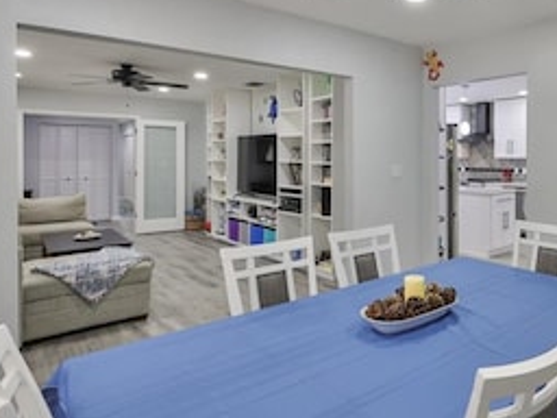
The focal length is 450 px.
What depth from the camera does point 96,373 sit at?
1637 millimetres

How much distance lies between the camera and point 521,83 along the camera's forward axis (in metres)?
5.69

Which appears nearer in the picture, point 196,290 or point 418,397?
point 418,397

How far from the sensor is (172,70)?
632 centimetres

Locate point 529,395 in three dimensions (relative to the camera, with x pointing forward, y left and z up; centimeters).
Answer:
(90, -54, -39)

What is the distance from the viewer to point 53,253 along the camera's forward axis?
5.57 metres

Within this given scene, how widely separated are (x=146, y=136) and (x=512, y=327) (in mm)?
8058

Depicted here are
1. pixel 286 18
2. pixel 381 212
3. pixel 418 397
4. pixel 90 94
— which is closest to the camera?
pixel 418 397

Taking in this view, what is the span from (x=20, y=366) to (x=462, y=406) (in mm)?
1147

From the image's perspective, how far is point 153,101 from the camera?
8.99m

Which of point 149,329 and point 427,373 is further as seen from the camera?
point 149,329

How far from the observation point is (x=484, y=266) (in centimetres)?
248

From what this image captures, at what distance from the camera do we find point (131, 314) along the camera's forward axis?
14.9ft

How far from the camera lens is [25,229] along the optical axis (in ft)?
22.0

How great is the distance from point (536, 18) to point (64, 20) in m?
3.22

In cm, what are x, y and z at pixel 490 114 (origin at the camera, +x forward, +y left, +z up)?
(653, -350, 153)

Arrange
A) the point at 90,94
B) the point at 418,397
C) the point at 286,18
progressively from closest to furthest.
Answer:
the point at 418,397
the point at 286,18
the point at 90,94

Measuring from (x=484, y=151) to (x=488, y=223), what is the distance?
1.93 metres

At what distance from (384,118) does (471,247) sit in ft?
7.97

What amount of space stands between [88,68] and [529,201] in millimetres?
5678

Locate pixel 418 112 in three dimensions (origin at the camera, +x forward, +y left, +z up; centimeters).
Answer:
(430, -149, 100)

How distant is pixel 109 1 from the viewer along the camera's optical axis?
9.37 ft

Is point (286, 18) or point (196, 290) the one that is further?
point (196, 290)
